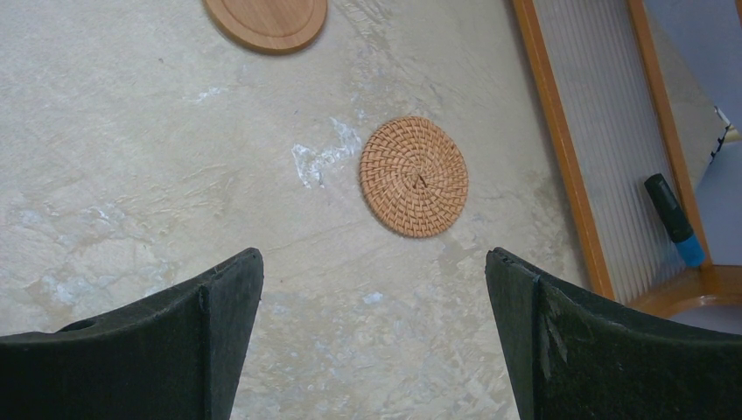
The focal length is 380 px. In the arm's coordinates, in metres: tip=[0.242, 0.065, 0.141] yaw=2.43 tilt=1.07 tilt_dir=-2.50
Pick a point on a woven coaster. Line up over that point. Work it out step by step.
Woven coaster: at (413, 166)
Where the gripper would land: (306, 260)
Offset right in the picture ≈ 0.084 m
Offset up in the picture ≈ 0.076 m
Picture right, in the arm's axes = (cos(yaw), sin(yaw)) = (cos(2.43), sin(2.43)) = (-0.757, 0.653)
Picture up, in the arm's axes = (-sin(yaw), cos(yaw)) = (-0.653, -0.757)
Move = offset right · picture right + offset up · picture up = 0.084 · (-0.757, 0.653) + 0.076 · (-0.653, -0.757) = (-0.113, -0.003) m
Target = tip + move = (0.242, 0.065) + (-0.113, -0.003) = (0.129, 0.062) m
Distance to move = √((-0.113)² + (-0.003)²) = 0.113 m
Lined up before the move (within 0.02 m)? 0.113 ≥ 0.02, so no
